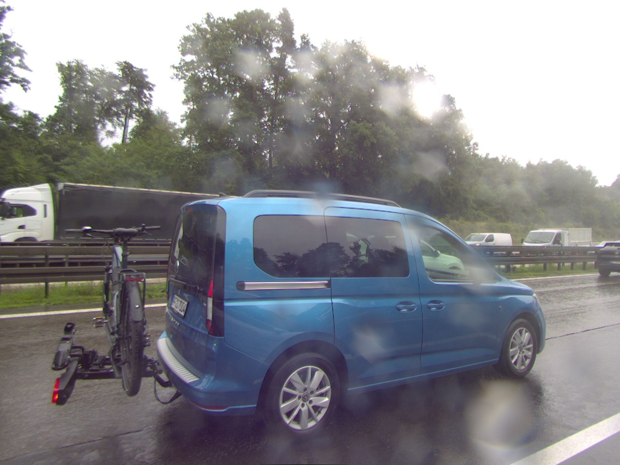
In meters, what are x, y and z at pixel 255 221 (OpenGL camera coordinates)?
(-0.40, 0.08, -2.79)

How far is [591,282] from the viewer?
17049 mm

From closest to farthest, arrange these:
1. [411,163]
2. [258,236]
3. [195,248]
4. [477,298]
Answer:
[195,248], [258,236], [477,298], [411,163]

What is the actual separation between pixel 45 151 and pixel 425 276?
222ft

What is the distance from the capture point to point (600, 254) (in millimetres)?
16627

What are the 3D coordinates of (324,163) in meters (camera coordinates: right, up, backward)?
(1.89, 8.48, -49.15)

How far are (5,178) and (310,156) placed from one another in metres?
32.4

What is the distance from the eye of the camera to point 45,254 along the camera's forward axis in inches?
325

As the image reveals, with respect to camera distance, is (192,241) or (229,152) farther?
(229,152)

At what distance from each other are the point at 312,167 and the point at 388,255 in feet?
185

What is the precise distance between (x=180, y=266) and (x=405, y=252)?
76.3 inches

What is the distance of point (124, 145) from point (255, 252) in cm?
5060

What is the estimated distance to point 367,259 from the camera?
3.27 metres

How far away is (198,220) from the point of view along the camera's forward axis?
8.38 ft

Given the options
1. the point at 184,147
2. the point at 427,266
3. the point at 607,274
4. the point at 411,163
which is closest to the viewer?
the point at 427,266

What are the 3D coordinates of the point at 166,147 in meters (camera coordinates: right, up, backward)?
(-15.41, 8.79, -40.69)

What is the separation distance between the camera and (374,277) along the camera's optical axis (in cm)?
318

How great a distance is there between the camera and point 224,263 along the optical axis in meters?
2.53

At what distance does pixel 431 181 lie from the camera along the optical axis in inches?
2433

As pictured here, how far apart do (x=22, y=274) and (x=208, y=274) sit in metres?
7.47

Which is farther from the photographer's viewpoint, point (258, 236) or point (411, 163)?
point (411, 163)

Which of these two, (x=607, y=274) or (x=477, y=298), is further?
(x=607, y=274)

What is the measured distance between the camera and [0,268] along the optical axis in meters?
7.56
